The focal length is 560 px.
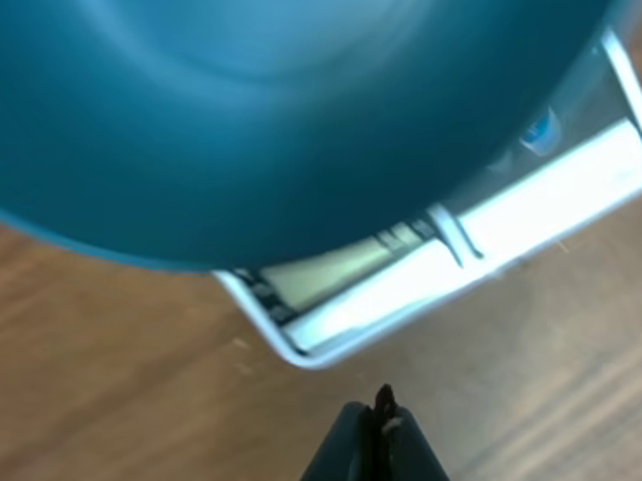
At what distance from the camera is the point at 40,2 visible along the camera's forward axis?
0.16 metres

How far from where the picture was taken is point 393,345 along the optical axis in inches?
8.66

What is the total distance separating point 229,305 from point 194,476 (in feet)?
0.26

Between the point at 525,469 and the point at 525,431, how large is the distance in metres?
0.02

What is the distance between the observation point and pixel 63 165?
0.432 feet

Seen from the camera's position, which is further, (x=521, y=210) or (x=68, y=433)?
(x=68, y=433)

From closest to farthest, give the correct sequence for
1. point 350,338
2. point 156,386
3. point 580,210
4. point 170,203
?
point 170,203 → point 580,210 → point 350,338 → point 156,386

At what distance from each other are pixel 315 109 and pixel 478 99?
0.185 feet

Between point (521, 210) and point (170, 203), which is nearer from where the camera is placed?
point (170, 203)

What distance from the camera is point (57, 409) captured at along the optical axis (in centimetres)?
24.3

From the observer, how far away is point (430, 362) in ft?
0.72

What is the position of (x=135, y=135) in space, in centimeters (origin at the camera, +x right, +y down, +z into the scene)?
(-4.8, -2.7, 15.2)

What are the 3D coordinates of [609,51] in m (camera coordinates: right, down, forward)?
(0.091, -0.060, 0.167)

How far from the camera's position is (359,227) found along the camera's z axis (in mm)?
110

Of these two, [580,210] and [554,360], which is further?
[554,360]

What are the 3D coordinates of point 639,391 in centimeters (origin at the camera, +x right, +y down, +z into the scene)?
(12.8, 6.1, 21.3)

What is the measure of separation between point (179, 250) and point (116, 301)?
0.414ft

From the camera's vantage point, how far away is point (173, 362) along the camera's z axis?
0.23 metres

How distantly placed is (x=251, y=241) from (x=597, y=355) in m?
0.16

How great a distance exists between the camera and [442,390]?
22.2 cm

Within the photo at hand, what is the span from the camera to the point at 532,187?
18.3 cm

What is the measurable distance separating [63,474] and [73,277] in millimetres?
89

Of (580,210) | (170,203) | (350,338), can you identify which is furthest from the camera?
(350,338)
